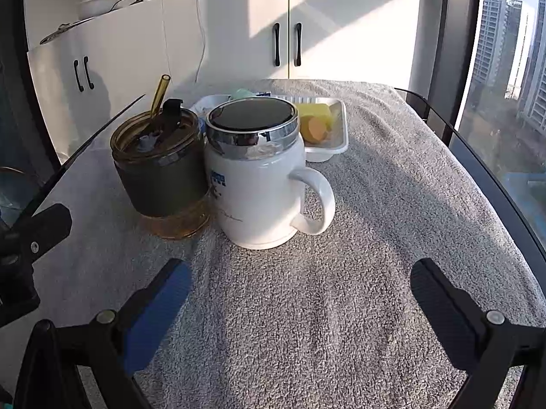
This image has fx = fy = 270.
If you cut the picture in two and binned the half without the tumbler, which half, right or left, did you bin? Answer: right
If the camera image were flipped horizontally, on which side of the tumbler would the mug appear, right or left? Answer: left
